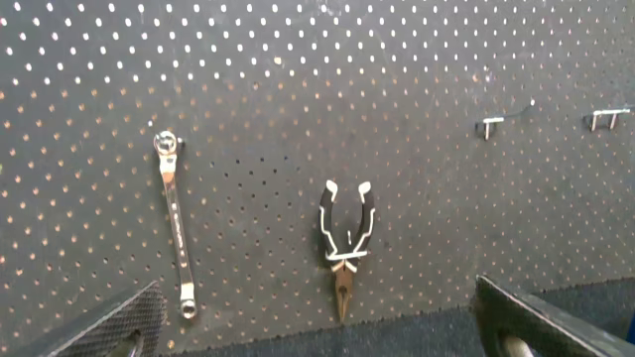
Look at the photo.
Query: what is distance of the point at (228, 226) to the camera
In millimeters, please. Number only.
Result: 350
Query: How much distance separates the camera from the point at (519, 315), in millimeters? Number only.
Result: 72
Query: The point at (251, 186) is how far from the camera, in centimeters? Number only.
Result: 35
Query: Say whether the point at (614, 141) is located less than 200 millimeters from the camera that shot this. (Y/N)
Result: N
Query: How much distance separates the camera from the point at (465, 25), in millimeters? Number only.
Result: 367
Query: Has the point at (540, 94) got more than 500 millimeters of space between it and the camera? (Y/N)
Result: N
